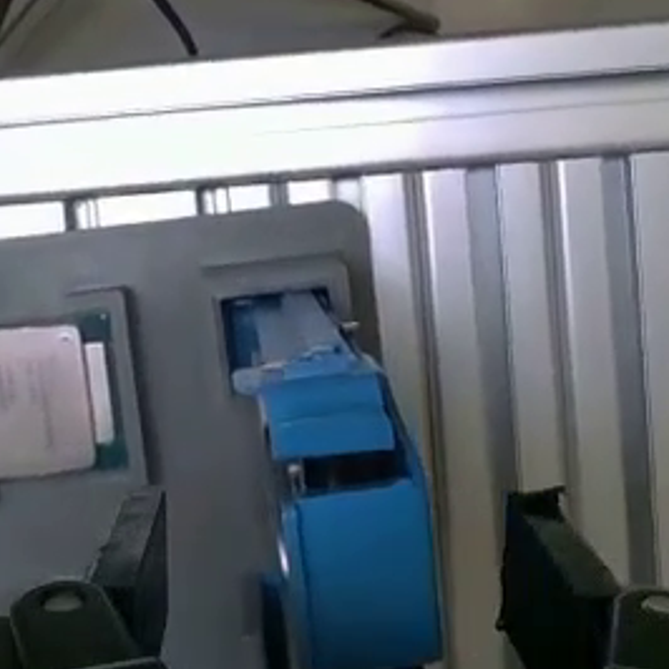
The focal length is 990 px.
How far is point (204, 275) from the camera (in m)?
0.278
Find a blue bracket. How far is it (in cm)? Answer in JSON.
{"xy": [348, 474], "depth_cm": 14.3}
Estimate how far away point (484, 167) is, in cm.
29.4
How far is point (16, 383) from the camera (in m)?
0.274
